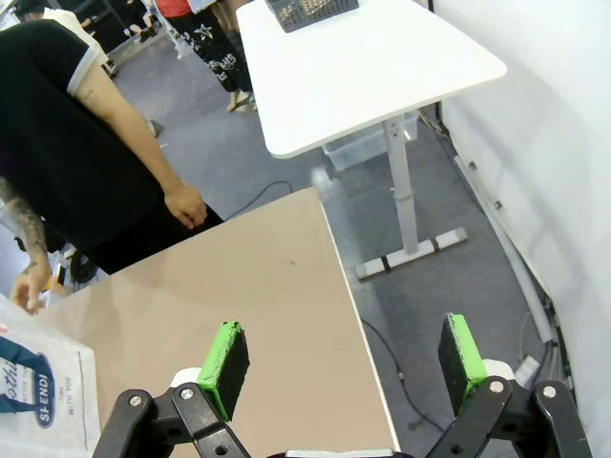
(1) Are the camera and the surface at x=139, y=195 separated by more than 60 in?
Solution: No.
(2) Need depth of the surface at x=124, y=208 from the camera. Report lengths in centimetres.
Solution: 68.8 cm.
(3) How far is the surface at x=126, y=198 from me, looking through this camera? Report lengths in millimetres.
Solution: 680 mm.
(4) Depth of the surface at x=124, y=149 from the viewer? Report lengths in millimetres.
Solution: 640 mm.
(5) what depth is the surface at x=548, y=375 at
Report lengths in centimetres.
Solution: 86.9 cm.
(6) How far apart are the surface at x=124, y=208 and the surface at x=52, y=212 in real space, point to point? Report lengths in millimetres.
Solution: 167 mm.
